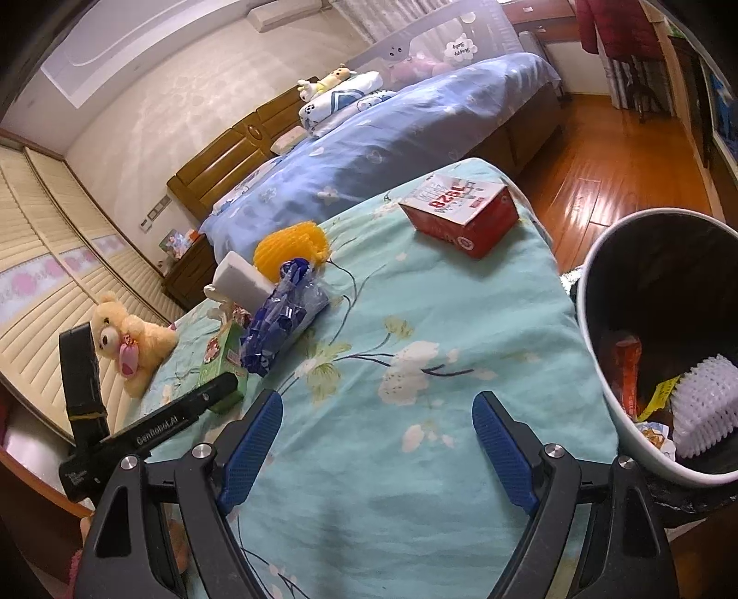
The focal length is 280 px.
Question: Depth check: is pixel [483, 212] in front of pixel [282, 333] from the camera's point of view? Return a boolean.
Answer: true

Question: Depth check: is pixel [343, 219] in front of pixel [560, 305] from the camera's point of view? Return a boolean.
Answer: false

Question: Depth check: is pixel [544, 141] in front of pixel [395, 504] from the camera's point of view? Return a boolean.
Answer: false

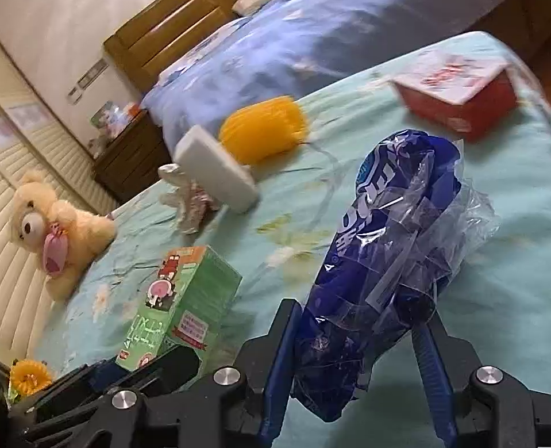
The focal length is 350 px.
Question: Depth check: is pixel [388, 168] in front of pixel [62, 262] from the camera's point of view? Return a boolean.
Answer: true

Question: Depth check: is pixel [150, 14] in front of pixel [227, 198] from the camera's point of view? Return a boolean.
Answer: false

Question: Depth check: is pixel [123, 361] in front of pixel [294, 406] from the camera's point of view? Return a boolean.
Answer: false

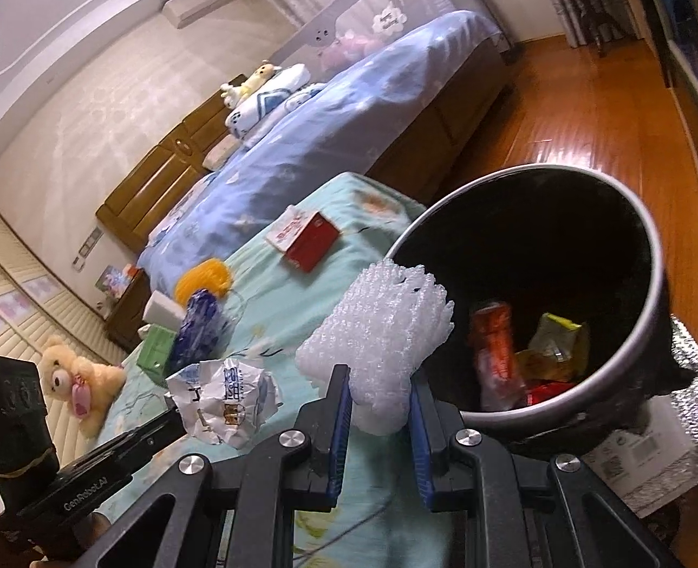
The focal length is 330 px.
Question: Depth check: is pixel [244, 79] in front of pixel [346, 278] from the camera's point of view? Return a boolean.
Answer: false

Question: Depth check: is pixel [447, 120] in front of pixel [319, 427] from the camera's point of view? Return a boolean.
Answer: false

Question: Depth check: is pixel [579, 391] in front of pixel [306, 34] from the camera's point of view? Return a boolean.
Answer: true

